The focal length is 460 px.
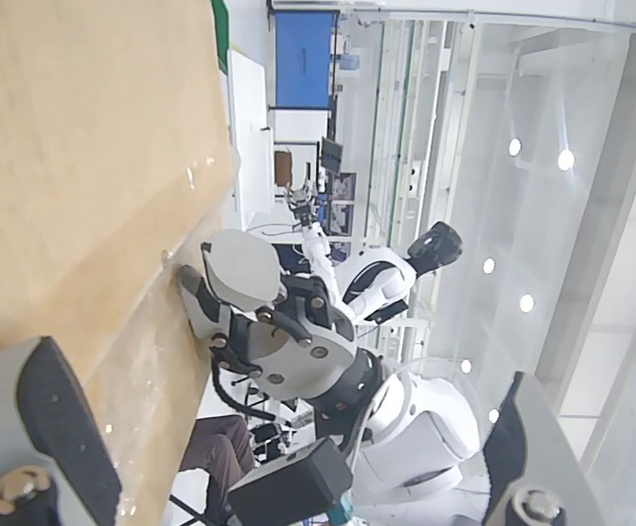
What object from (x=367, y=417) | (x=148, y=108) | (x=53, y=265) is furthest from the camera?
(x=367, y=417)

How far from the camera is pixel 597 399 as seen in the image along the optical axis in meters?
5.365

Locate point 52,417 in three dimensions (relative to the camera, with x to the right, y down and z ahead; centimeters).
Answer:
(-5.4, 3.1, 8.4)

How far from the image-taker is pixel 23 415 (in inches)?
3.05

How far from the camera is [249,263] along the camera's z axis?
0.277 metres

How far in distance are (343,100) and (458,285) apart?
10.036 feet

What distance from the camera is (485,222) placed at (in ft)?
22.046

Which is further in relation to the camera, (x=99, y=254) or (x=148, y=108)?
(x=148, y=108)

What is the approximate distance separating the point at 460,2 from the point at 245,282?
220.77 inches

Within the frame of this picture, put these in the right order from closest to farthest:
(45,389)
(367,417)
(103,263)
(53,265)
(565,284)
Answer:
(45,389)
(53,265)
(103,263)
(367,417)
(565,284)

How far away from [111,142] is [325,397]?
217mm

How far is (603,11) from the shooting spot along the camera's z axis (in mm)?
4947

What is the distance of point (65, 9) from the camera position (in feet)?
0.428

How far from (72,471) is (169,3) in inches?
8.52

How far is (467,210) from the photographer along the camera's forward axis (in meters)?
6.693

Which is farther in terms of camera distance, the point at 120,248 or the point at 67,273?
the point at 120,248

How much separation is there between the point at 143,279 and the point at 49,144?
0.234ft

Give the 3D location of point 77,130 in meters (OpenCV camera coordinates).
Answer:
(-0.070, -0.039, 0.135)

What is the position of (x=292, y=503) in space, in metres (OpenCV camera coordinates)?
(-0.013, 0.130, 0.227)

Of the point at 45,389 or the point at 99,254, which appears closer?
the point at 45,389

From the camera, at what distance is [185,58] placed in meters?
0.248

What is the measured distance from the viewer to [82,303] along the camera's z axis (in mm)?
134

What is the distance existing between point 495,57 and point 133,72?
6831mm
